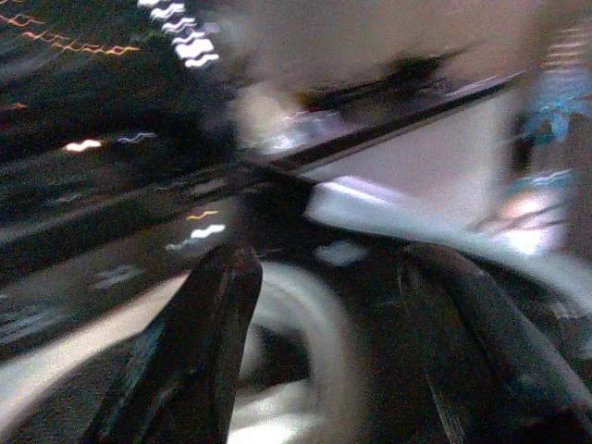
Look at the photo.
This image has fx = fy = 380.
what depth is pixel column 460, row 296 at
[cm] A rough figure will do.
7cm.
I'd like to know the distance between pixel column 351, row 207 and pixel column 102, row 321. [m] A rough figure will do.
0.33m.
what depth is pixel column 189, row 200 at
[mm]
419mm.
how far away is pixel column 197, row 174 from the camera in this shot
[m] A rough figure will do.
0.41m.
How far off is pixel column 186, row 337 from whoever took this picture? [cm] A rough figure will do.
6cm.
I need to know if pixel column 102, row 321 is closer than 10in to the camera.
No.
